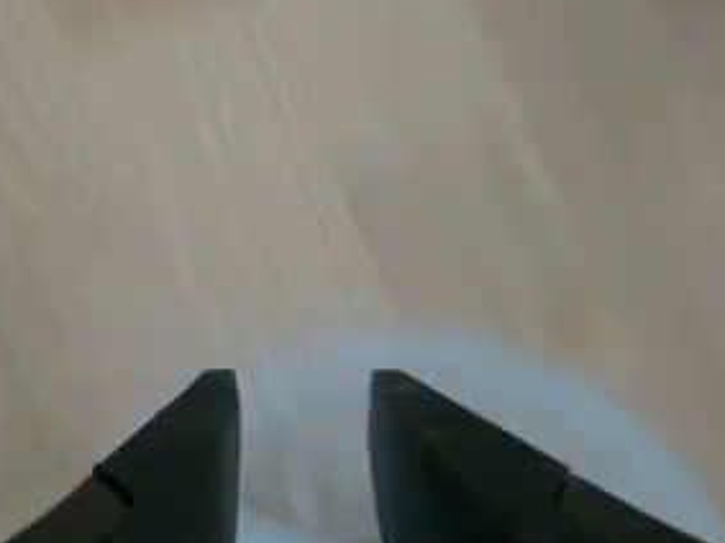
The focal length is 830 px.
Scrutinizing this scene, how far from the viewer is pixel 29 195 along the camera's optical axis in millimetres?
174

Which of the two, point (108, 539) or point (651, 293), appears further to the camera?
point (651, 293)

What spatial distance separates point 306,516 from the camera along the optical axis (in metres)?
0.175

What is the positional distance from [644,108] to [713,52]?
2.7 cm

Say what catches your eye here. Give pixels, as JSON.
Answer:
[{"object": "clear cup", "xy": [523, 382]}]

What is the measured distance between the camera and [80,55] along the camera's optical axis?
0.607ft

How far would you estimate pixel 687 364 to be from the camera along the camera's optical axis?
20.7 cm

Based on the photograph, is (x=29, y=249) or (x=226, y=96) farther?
(x=226, y=96)

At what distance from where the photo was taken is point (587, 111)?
21.6 cm

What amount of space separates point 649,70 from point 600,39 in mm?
15

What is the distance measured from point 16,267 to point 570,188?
0.131 meters

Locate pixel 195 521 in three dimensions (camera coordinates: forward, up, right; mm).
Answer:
(65, -20, -13)

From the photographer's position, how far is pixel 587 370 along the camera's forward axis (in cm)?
20.0

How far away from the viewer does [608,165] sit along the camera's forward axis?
0.703ft

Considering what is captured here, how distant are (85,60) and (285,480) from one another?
0.106m

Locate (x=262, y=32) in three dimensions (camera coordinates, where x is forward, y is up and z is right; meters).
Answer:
(0.199, 0.058, -0.025)

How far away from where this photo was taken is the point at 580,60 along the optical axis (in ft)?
0.721

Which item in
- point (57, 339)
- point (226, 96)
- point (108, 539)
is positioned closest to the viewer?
point (108, 539)
